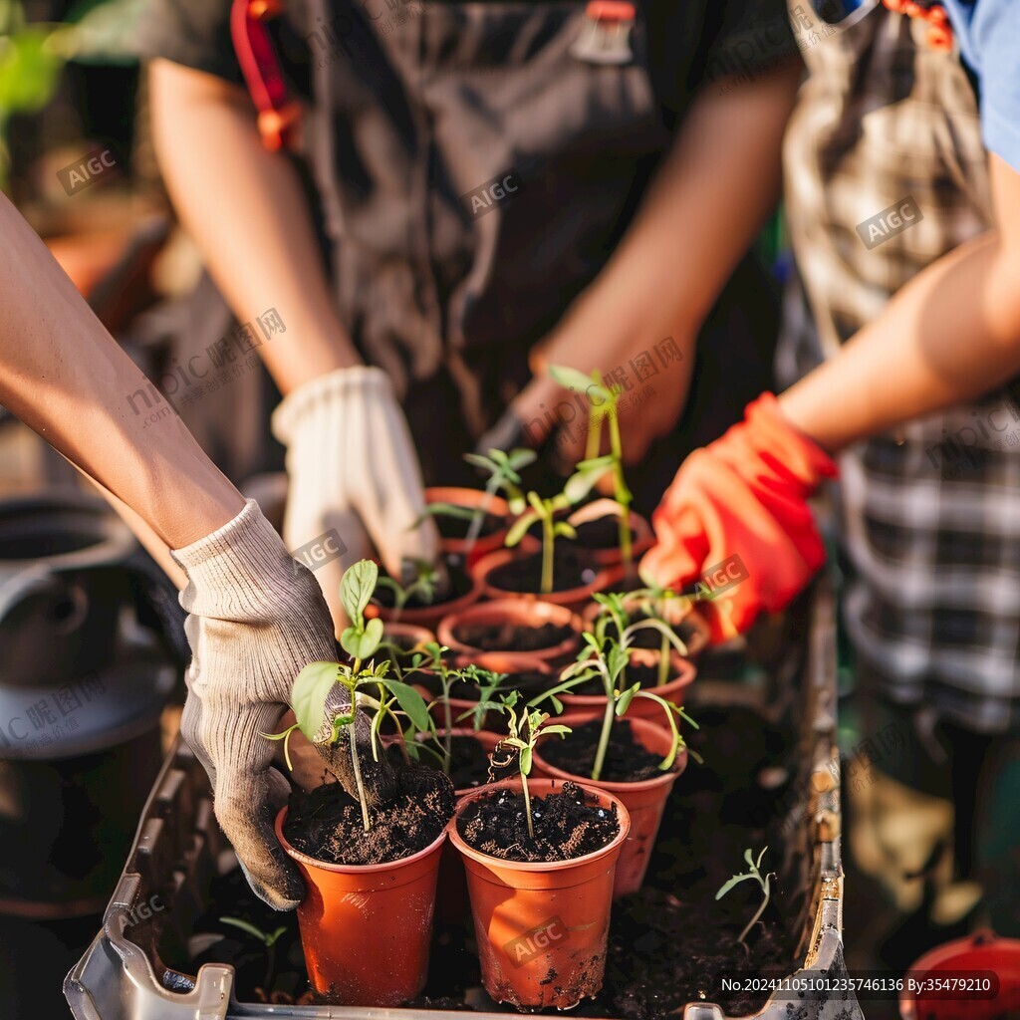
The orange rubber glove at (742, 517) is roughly 3.9 inches across.
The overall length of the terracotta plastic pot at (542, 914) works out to 4.0 inches.
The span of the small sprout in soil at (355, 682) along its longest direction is 4.7 inches.
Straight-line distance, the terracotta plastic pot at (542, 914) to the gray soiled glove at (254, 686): 6.5 inches.
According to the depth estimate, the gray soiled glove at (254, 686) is 28.5 inches from the camera.
